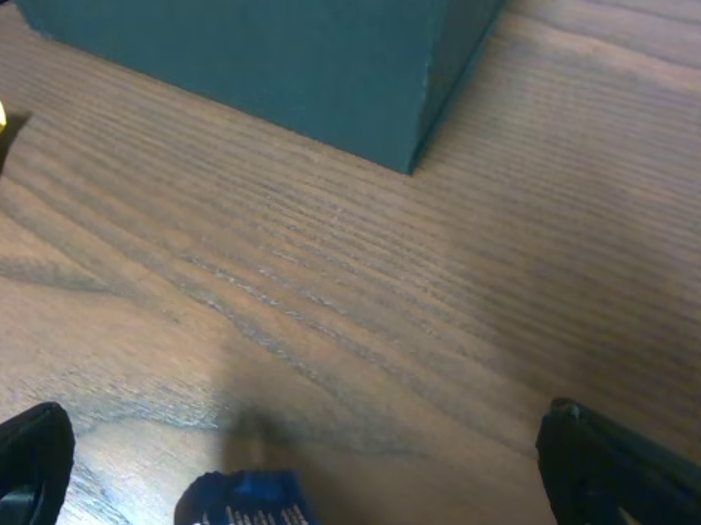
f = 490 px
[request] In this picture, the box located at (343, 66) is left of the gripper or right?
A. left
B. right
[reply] B
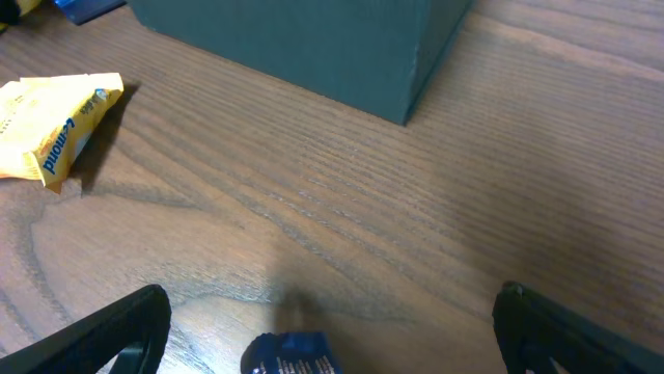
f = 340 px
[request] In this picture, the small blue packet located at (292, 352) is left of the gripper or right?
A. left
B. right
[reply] A
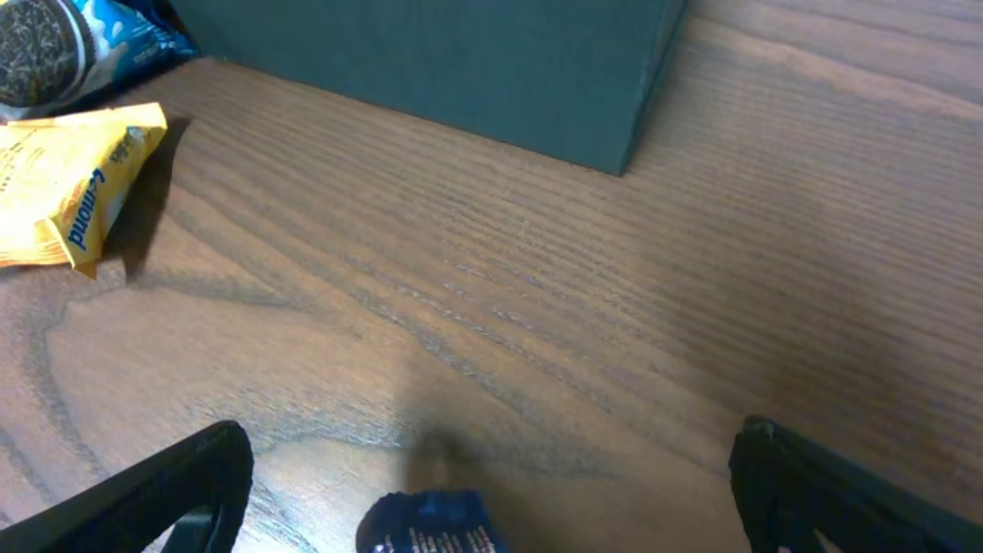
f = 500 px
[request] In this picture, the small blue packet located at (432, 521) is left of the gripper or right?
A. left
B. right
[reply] A
